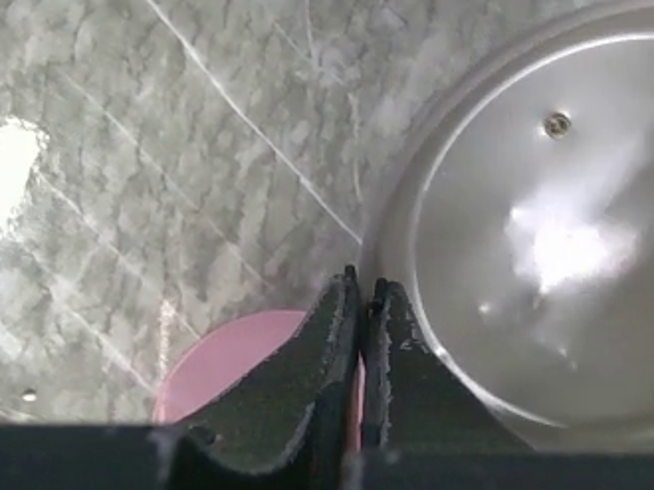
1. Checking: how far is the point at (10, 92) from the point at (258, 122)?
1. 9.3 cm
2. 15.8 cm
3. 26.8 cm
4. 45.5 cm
1
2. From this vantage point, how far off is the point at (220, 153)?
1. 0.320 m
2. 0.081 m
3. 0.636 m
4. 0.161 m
1
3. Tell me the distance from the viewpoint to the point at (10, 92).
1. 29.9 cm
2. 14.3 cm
1
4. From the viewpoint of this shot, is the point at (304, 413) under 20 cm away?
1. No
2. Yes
2
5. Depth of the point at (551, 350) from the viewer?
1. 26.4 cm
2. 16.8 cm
2
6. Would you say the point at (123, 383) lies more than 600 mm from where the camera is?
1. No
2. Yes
1
